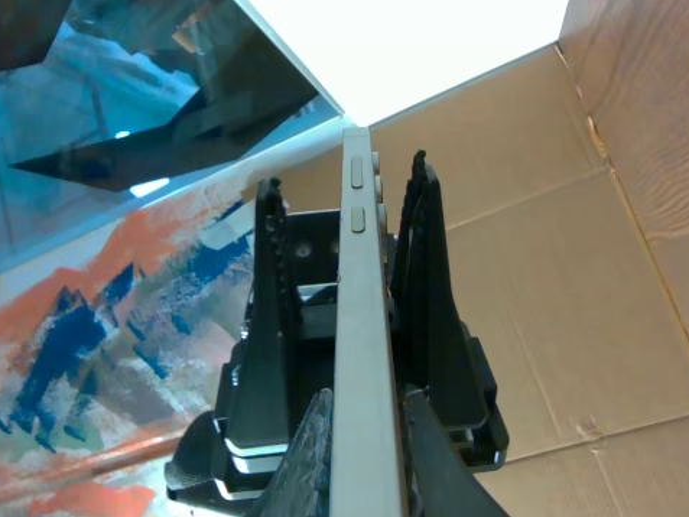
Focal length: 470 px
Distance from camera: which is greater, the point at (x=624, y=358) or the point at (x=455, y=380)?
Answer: The point at (x=624, y=358)
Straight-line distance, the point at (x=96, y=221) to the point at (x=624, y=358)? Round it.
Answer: Roughly 38 in
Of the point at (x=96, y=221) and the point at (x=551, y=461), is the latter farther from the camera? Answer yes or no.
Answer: No
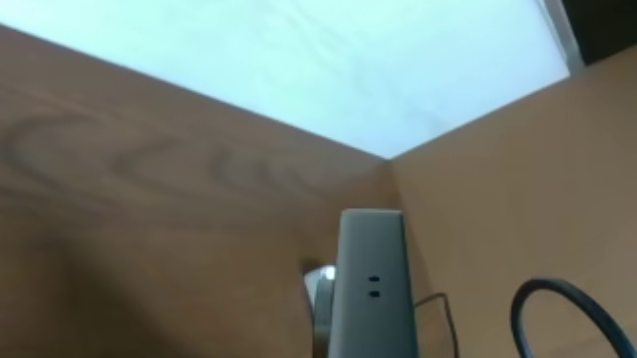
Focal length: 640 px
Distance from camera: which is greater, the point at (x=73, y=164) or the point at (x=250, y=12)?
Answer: The point at (x=250, y=12)
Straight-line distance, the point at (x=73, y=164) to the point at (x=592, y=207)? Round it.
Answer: Roughly 31 in
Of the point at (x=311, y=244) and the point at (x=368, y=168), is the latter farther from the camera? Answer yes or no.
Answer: Yes
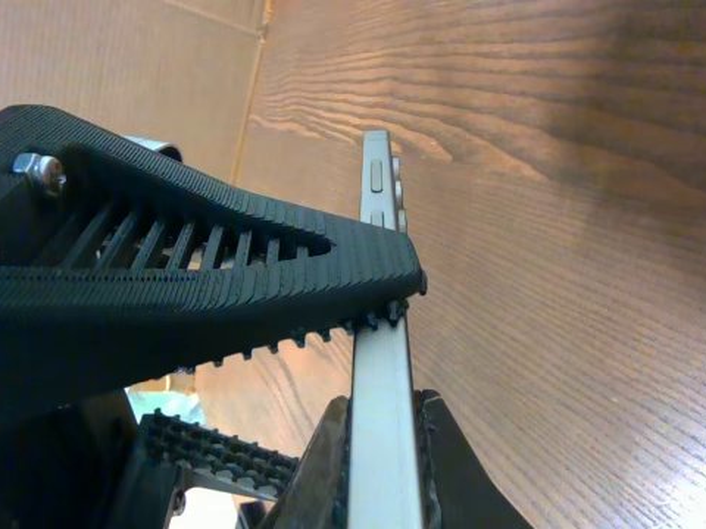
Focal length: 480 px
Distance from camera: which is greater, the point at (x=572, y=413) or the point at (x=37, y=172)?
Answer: The point at (x=572, y=413)
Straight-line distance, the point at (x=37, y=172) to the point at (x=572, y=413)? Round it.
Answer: Roughly 8 in
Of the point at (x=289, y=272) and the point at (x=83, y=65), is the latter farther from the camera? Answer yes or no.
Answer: Yes
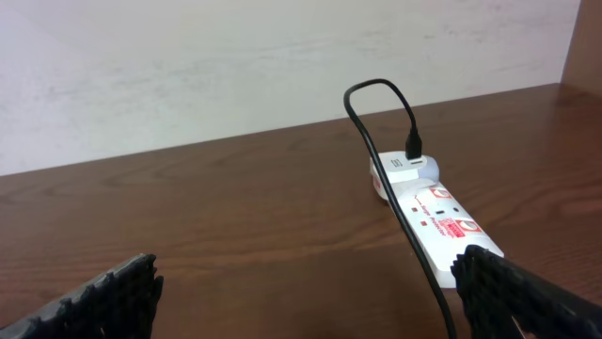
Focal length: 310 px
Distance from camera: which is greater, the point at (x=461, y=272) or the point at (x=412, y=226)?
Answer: The point at (x=412, y=226)
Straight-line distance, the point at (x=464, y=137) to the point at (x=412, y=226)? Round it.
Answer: Roughly 10 in
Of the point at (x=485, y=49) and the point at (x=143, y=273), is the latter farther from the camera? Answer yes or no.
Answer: No
